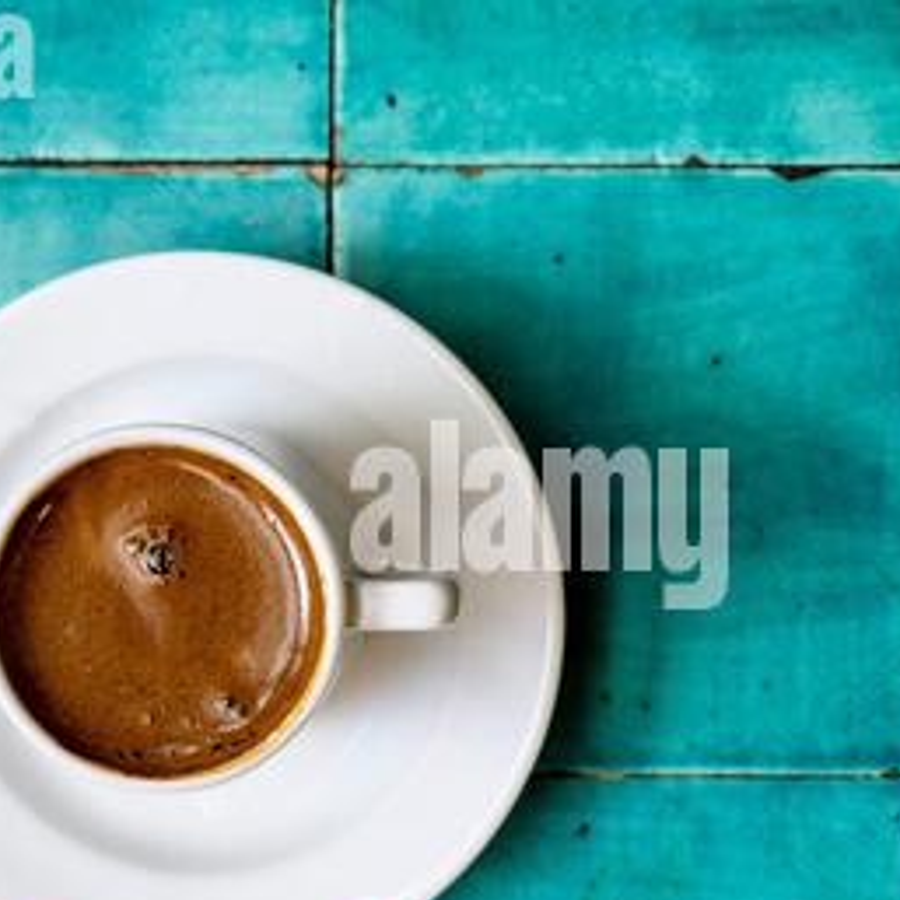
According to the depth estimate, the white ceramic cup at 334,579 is 33 centimeters from the camera.
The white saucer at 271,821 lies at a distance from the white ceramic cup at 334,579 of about 6 centimeters.
